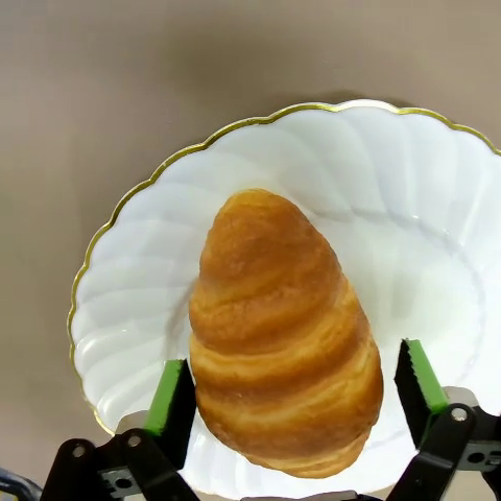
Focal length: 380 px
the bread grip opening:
5.5 centimetres
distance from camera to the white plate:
12.3 centimetres
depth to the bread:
9.8 centimetres
